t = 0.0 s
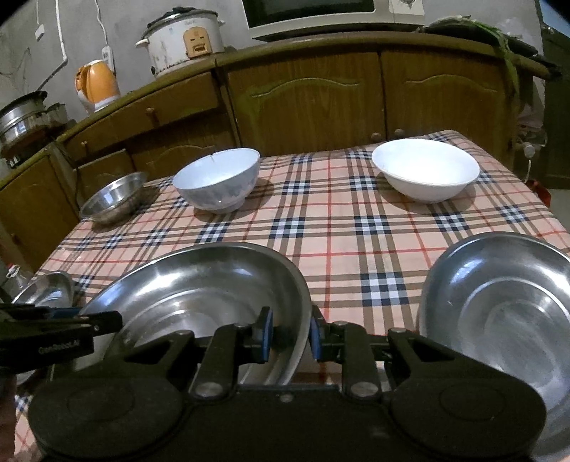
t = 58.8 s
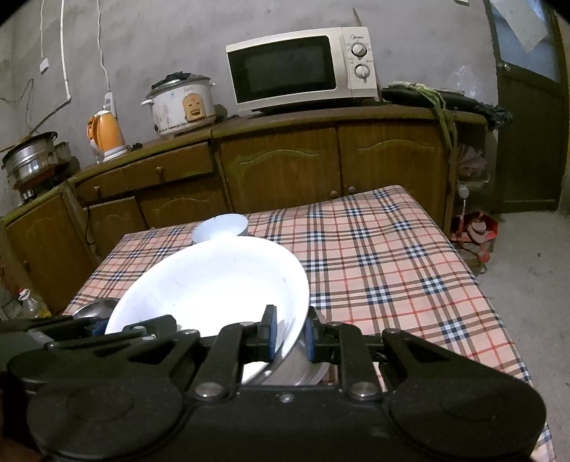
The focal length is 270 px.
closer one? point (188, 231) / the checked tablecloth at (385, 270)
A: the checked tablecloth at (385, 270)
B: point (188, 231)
A

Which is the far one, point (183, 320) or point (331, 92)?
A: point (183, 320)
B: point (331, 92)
B

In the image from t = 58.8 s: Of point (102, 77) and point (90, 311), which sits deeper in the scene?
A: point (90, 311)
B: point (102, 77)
B

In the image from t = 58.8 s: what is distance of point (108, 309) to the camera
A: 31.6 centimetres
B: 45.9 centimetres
B

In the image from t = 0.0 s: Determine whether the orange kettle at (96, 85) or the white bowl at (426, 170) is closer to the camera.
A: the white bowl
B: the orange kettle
A

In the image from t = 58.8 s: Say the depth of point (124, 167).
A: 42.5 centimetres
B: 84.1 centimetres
B

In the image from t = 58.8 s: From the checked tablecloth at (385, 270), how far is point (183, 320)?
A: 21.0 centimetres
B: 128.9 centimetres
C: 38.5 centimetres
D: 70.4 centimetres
C

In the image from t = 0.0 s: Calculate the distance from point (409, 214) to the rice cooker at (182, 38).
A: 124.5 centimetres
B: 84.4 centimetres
B

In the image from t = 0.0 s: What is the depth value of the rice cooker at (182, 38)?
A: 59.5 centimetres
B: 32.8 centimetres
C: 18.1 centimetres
A

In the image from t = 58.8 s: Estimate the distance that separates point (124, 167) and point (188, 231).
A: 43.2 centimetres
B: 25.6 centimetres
A

